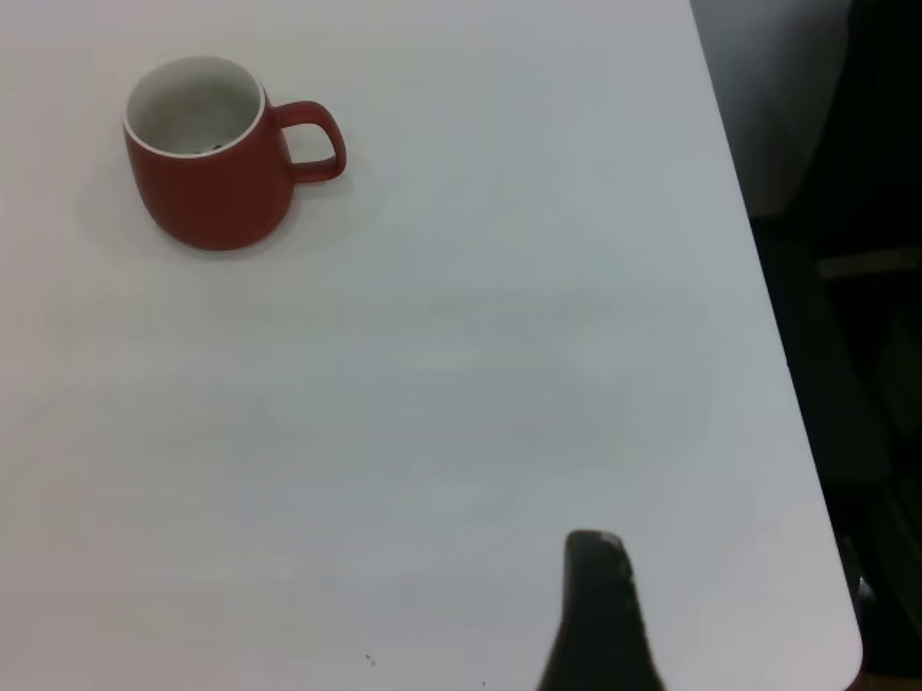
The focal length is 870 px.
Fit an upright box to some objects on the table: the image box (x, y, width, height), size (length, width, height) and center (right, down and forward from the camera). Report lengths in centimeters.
red mug: [124, 56, 222, 194]; [11.5, 9.1, 8.6]; [-13.9, -11.3, 54.2] cm

